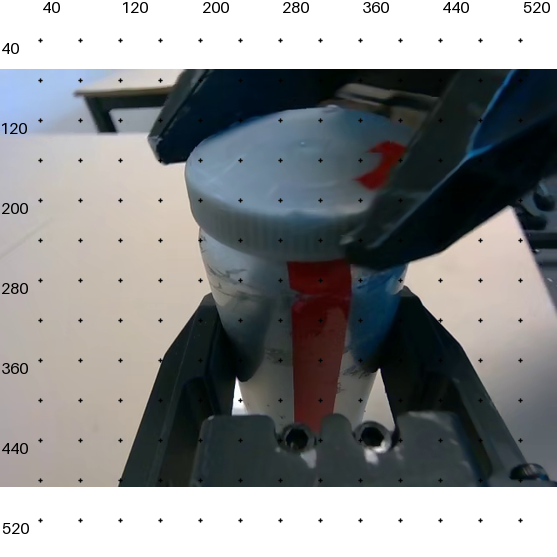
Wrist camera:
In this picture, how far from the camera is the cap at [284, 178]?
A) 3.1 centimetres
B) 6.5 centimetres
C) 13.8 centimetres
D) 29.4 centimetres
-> B
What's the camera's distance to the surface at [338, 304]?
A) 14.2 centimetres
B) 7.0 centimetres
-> B
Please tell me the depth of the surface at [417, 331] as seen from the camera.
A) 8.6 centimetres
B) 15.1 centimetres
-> A
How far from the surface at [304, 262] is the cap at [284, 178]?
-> 1.7 centimetres
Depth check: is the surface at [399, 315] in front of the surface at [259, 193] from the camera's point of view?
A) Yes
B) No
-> B
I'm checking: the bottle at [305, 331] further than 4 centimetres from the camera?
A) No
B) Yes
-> B
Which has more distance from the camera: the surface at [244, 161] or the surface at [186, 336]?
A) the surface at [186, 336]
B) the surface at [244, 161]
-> A
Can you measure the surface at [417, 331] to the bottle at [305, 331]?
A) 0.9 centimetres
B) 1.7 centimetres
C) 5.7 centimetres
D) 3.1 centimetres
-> D
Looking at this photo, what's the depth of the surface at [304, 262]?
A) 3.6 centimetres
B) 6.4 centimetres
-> B
